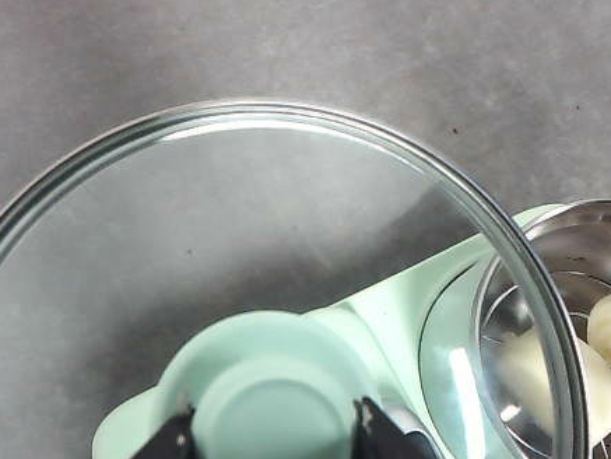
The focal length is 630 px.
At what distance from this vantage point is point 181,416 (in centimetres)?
11.0

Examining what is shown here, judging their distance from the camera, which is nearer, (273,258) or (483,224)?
(483,224)

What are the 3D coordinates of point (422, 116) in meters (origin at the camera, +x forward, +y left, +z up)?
(0.502, -0.090, 0.086)

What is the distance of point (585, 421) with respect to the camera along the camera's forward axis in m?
0.15

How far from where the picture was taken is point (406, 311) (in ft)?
1.28

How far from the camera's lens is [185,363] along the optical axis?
0.12m

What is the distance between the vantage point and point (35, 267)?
1.393 ft

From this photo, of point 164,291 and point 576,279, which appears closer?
point 576,279

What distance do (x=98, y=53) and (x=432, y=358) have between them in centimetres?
33.1

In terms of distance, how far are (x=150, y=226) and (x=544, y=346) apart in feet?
1.11

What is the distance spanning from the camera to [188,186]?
0.46m

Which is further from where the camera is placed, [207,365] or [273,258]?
[273,258]

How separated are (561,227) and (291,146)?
0.690ft

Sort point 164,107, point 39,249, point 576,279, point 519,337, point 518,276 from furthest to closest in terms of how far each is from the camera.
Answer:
point 164,107, point 39,249, point 576,279, point 519,337, point 518,276

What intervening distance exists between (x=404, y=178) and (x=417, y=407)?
0.596ft

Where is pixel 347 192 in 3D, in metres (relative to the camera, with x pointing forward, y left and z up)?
(0.475, -0.031, 0.027)

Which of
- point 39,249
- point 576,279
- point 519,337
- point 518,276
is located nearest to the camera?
point 518,276

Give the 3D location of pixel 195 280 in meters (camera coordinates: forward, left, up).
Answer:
(0.437, 0.077, -0.036)

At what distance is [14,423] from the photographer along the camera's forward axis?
1.283ft

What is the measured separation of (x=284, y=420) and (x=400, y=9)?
0.48m

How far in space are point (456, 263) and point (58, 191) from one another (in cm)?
29.7

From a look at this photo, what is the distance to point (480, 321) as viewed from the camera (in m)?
0.32

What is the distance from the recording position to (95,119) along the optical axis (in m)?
0.47
